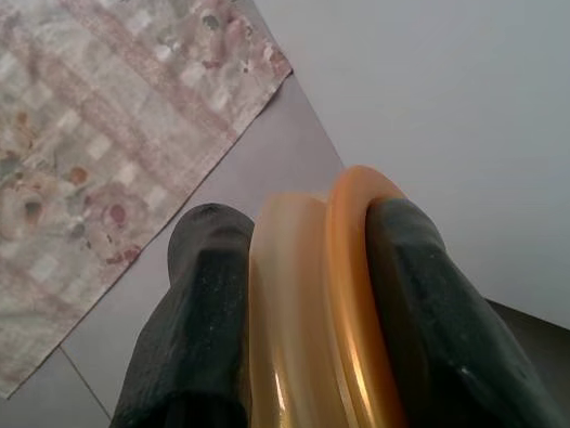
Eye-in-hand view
Q1. How far is the surface at (319, 30) from where the picture was taken? Answer in a sentence.
A1. I'd say 19.6 inches.

Q2. From this vantage point, how far off is the floral mat near (55, 131)? Answer in a sentence.
A2. I'd estimate 23.2 inches.

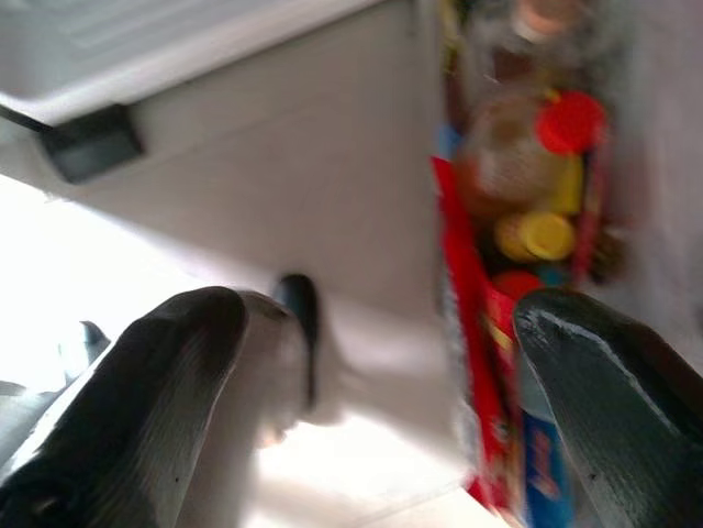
Q3. How far is the surface at (102, 81) from where the picture was taken? Answer in a sentence.
A3. I'd say 20.6 inches.

Q4. From this vantage point, how far off is the surface at (584, 359)? Answer in a sentence.
A4. I'd estimate 3.0 inches.

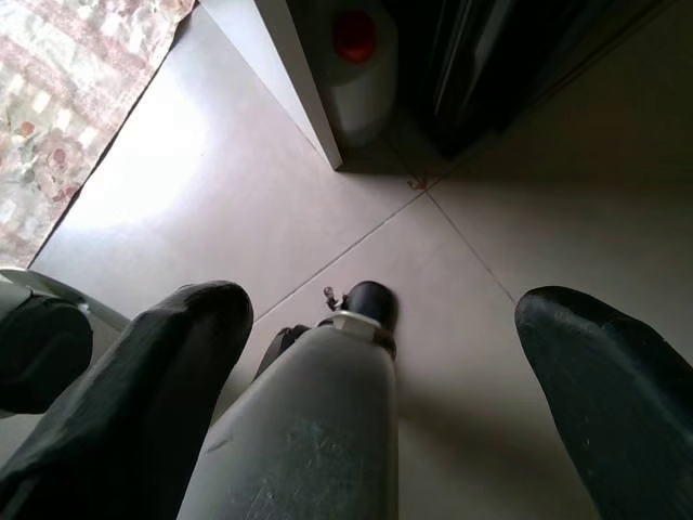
Q5. How far is the surface at (678, 459) from where the picture was taken? Answer in a sentence.
A5. I'd say 2.3 inches.

Q6. From this vantage point, how far off is the red cap near (352, 53)? Answer in a sentence.
A6. I'd estimate 16.4 inches.

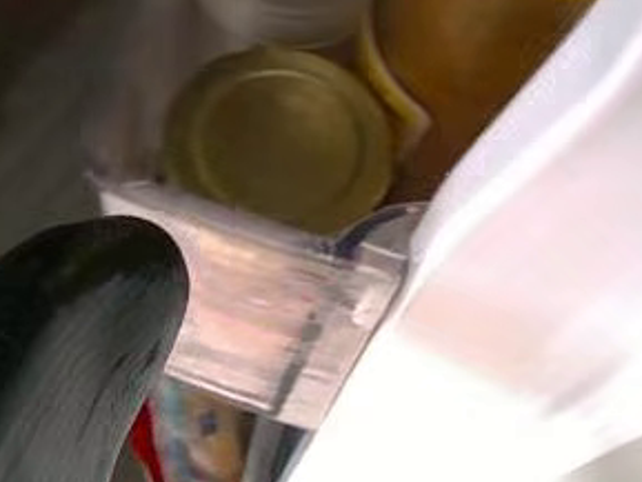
Q7. How far is the surface at (518, 372) from where the picture was taken? Answer in a sentence.
A7. I'd say 5.9 inches.

Q8. From this vantage point, how far off is the surface at (512, 305)? Answer in a sentence.
A8. I'd estimate 5.2 inches.

